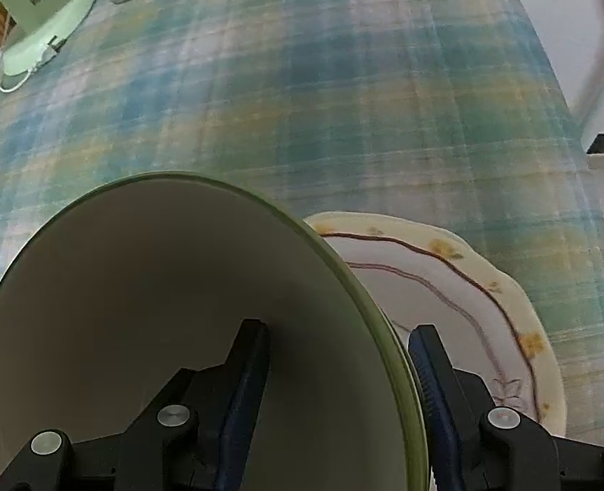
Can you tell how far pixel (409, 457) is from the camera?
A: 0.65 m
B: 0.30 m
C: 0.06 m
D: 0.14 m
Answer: C: 0.06 m
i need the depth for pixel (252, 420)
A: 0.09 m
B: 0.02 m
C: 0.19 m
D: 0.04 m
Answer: A: 0.09 m
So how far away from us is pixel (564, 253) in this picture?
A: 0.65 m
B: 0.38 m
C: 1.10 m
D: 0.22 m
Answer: D: 0.22 m
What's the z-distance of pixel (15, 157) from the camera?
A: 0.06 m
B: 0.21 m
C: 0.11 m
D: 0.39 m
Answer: D: 0.39 m
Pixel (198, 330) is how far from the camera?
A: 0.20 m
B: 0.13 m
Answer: B: 0.13 m
